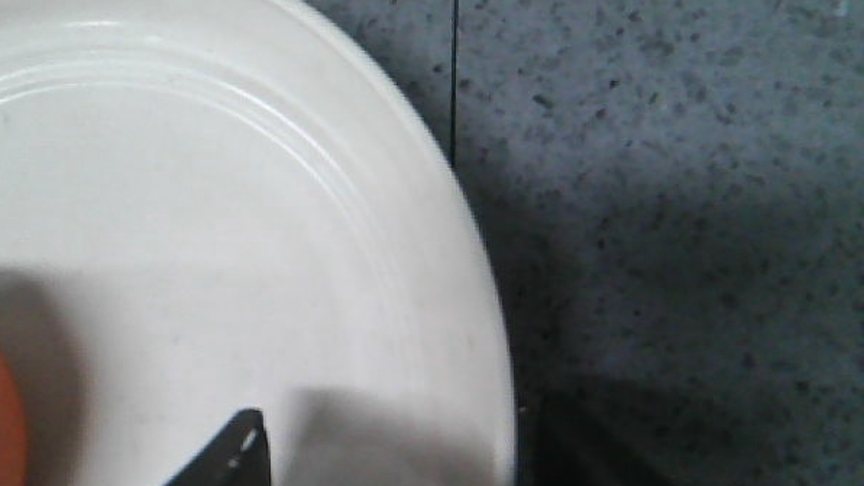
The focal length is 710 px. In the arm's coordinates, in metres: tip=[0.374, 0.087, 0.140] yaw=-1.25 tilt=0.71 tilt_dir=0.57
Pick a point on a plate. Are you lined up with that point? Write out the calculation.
Plate: at (203, 219)
Spot straight below the gripper: (420, 456)
Error right in the image: about -0.047 m
Error up in the image: about 0.052 m
Image right, in the arm's axes = (cos(yaw), sin(yaw)) = (cos(-1.25), sin(-1.25)) = (0.315, -0.949)
Image up, in the arm's axes = (-sin(yaw), cos(yaw)) = (0.949, 0.315)
Move = error right * image right + error up * image up = -0.047 * (0.315, -0.949) + 0.052 * (0.949, 0.315) = (0.035, 0.061) m
Goal = tip + move = (0.374, 0.087) + (0.035, 0.061) = (0.409, 0.148) m
Length of the move = sqrt(0.035^2 + 0.061^2) = 0.070 m
Lined up (within 0.02 m)? 0.070 >= 0.02, so no
